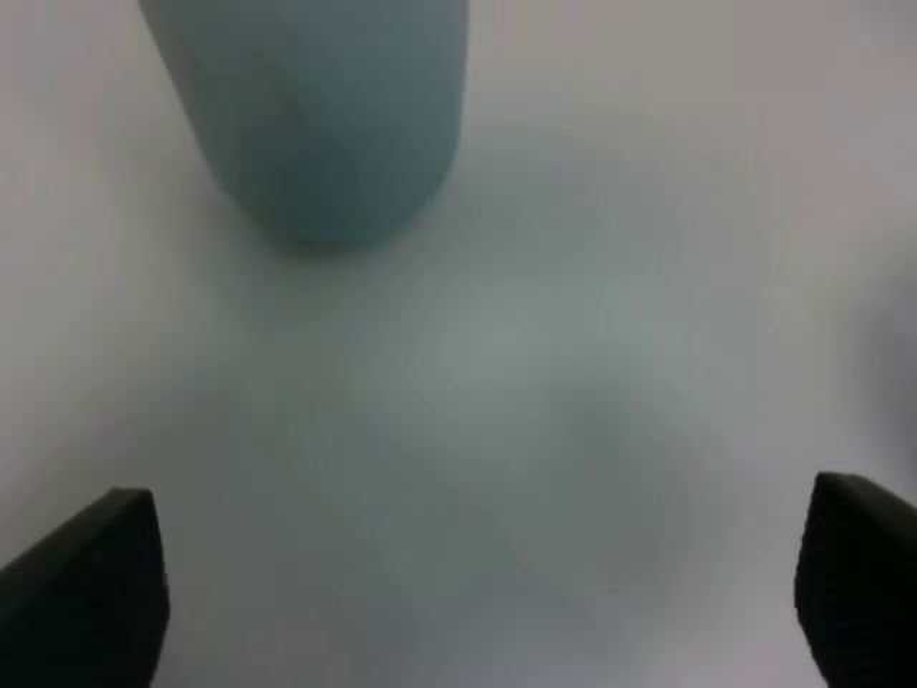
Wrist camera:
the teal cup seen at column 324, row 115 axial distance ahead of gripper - 8.1 cm
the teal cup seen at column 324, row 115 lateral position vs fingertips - left 3.1 cm
